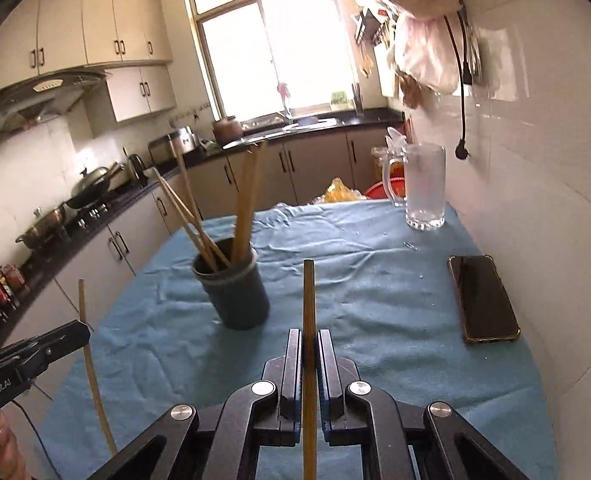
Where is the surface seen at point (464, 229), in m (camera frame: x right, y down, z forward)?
(0.320, -0.028, 0.421)

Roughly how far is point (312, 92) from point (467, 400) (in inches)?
83.06

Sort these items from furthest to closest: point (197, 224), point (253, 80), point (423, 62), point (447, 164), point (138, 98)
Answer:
point (253, 80) > point (138, 98) > point (447, 164) > point (423, 62) > point (197, 224)

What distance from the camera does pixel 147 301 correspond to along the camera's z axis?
17.14 inches

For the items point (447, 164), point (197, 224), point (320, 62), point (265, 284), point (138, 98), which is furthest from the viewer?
point (320, 62)

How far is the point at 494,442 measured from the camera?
4.93 inches

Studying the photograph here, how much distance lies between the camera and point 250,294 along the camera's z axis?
31.5cm

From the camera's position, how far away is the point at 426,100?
80.2 centimetres

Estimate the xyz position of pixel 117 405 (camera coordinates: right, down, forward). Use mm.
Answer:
(-251, 216, 240)

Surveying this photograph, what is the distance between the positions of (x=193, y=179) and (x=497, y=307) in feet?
5.837

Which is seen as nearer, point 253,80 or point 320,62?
point 320,62

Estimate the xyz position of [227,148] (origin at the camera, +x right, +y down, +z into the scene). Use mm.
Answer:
(-442, -598, 1579)

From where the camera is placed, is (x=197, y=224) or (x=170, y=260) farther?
(x=170, y=260)

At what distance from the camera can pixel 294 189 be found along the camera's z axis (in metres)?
1.604

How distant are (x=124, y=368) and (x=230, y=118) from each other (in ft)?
6.053

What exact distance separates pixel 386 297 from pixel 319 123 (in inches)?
58.85

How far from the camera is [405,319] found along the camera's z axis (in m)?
0.288

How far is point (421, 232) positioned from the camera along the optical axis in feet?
1.446

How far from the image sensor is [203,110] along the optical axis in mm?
1914

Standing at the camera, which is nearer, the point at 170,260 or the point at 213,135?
the point at 170,260

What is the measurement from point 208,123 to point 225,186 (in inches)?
29.73

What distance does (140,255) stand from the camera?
122.2 cm

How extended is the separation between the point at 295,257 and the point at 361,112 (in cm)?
161.1
